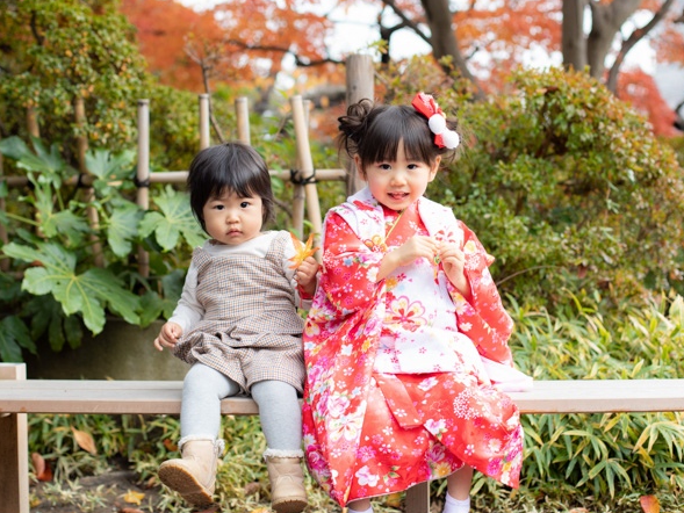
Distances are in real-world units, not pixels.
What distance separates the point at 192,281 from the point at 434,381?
3.13ft

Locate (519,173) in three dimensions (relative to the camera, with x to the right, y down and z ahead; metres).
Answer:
(0.90, -0.42, 3.79)

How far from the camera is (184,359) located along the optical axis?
2.55m

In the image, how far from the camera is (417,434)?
7.18 feet

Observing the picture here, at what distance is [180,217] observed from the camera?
3570mm

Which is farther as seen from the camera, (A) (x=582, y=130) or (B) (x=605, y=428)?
(A) (x=582, y=130)

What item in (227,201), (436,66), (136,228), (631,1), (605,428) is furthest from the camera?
(631,1)

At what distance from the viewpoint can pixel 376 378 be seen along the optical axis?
2243mm

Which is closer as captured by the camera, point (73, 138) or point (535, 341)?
point (535, 341)

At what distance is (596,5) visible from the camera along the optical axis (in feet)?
24.3

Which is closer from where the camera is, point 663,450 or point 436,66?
point 663,450

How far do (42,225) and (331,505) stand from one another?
1853 mm

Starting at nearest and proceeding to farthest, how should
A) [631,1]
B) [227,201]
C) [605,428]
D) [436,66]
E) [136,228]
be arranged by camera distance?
[227,201] < [605,428] < [136,228] < [436,66] < [631,1]

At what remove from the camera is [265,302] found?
2545 mm

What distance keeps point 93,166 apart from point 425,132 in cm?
213

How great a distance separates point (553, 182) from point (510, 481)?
6.73ft

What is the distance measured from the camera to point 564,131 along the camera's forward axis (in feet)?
12.7

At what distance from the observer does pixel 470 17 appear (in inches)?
337

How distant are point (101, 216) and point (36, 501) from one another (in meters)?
1.45

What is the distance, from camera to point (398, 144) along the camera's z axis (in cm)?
230

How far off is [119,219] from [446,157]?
5.90 feet

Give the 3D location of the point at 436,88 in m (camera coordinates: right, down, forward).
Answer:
(0.53, -0.94, 4.16)

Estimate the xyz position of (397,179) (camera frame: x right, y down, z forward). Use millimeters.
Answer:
(173, -241, 2314)
